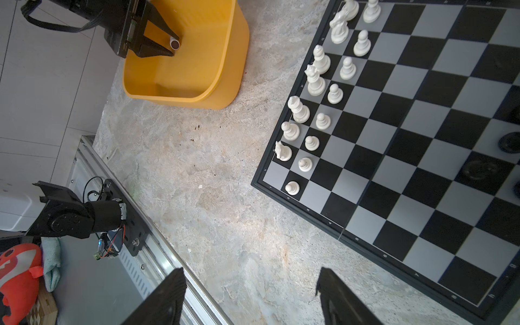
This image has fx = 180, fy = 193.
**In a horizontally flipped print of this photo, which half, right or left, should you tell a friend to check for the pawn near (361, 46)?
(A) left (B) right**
(A) left

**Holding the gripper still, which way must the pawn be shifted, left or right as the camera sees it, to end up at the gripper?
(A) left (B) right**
(A) left

